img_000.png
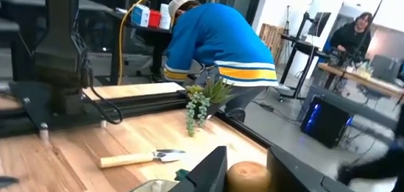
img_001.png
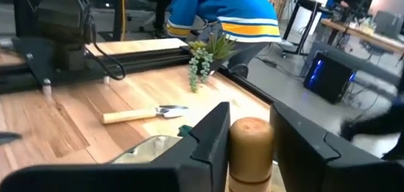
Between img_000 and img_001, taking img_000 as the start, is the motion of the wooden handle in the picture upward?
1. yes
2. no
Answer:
1
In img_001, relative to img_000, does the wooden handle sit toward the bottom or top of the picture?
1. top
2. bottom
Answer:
1
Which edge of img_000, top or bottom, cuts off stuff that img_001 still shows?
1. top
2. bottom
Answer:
2
